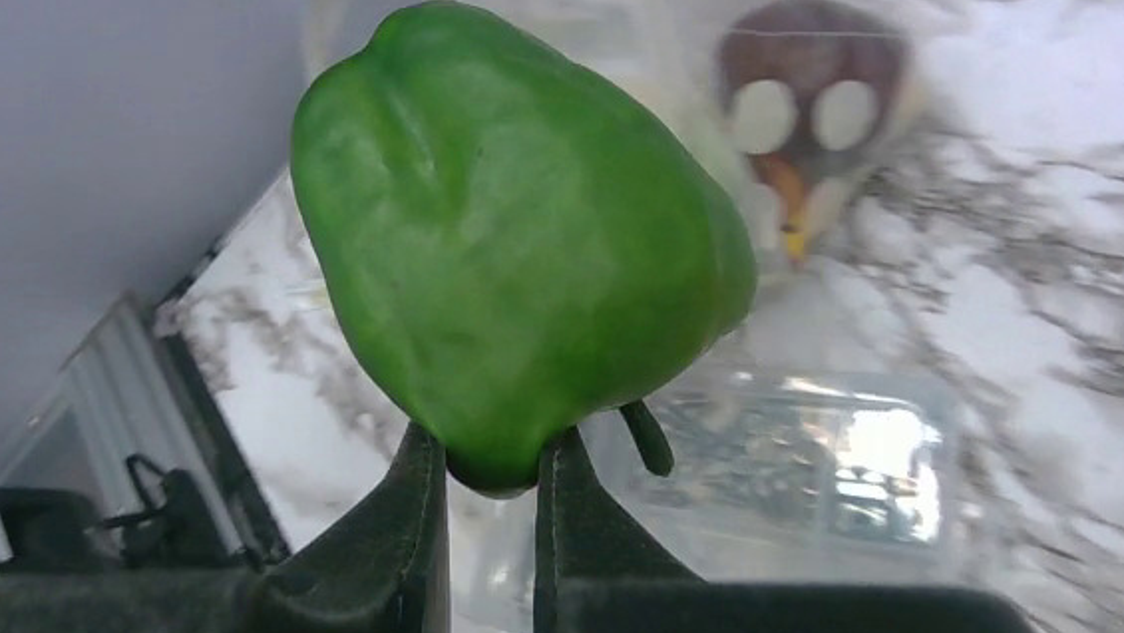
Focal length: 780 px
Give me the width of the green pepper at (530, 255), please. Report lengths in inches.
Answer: 3.2 in
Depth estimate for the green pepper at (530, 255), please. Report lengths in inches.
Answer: 4.7 in
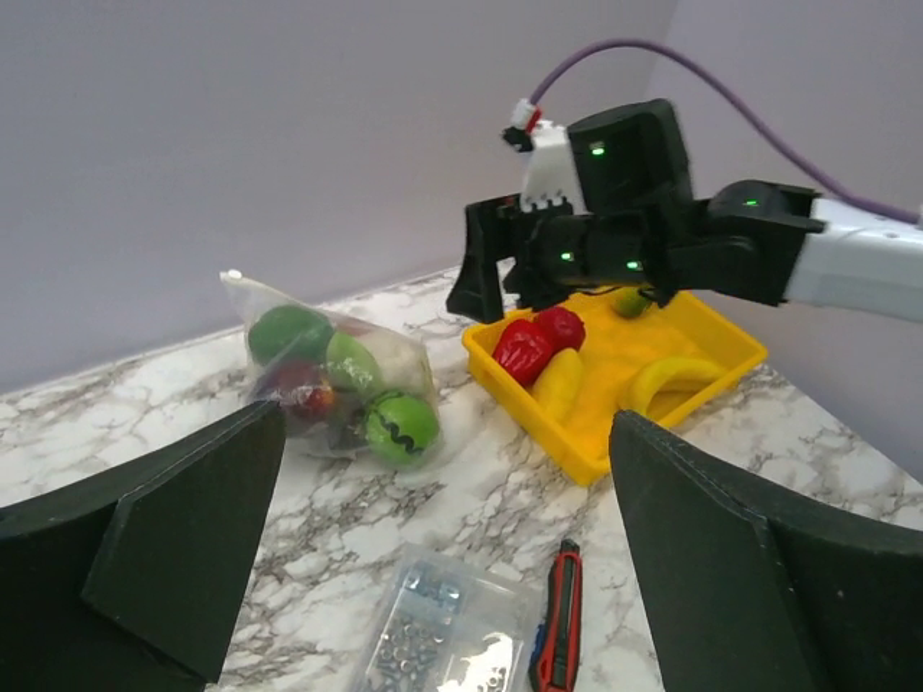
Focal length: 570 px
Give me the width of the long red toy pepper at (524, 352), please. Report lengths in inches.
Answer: 2.6 in
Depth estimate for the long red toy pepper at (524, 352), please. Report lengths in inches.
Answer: 27.8 in
